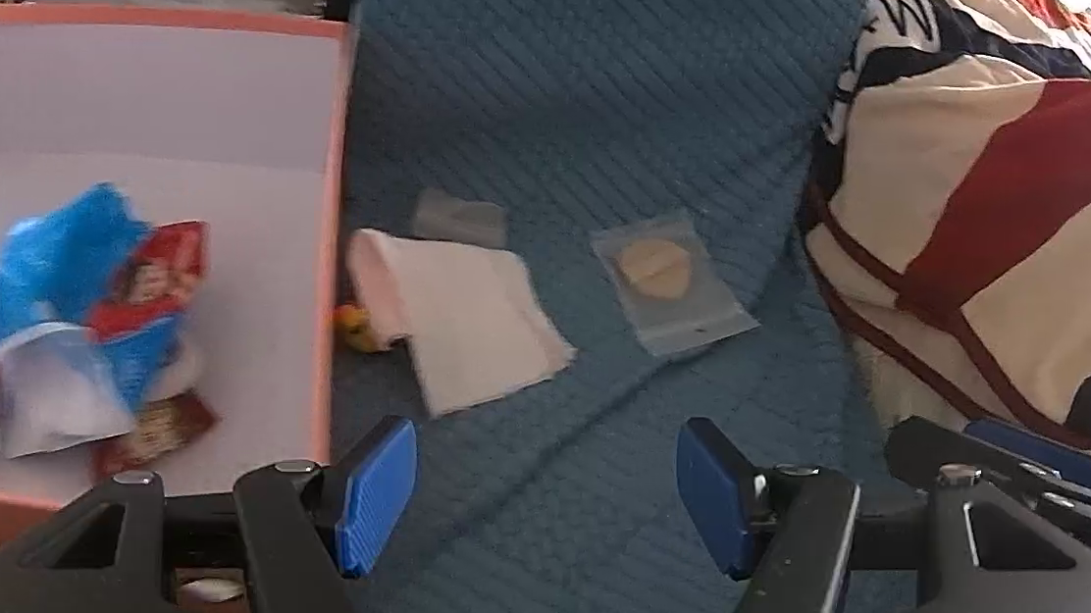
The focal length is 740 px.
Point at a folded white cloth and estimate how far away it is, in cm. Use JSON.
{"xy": [472, 314], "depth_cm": 42.7}
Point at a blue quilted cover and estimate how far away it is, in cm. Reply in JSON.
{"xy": [629, 39], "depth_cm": 47.3}
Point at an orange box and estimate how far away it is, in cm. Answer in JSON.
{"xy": [330, 196], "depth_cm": 31.0}
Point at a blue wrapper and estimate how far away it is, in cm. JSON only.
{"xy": [60, 255], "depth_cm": 30.7}
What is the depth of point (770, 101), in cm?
52.2
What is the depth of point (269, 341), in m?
0.380
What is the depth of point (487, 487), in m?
0.356
